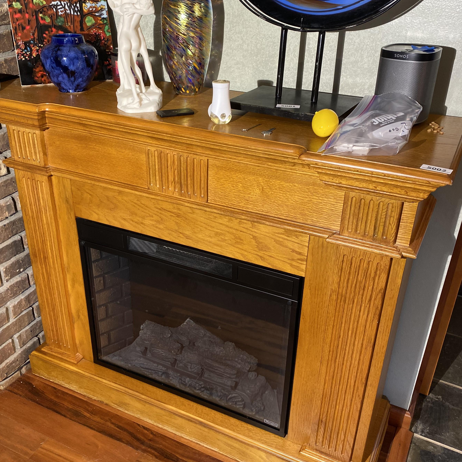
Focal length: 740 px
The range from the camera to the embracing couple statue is 1.6 meters.
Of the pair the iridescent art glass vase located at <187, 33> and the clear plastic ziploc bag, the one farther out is the iridescent art glass vase.
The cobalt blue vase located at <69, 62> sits 1.7 meters from the camera.
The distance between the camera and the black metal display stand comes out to 1.6 meters.
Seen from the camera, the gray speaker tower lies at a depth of 1.4 meters.
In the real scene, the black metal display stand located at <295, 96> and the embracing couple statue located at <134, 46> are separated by 0.4 meters, point to point.
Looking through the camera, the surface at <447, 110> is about 1.6 meters away.
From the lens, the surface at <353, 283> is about 1.5 meters away.
